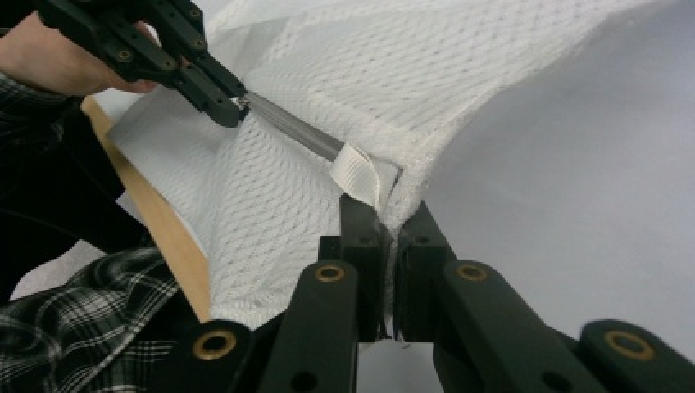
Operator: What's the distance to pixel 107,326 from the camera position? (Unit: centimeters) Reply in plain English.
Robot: In camera coordinates, pixel 107,326 has a depth of 28.6cm.
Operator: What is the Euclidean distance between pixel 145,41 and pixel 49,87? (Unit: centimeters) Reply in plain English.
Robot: The real-world distance between pixel 145,41 and pixel 49,87 is approximately 12.1cm.
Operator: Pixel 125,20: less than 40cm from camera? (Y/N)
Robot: Y
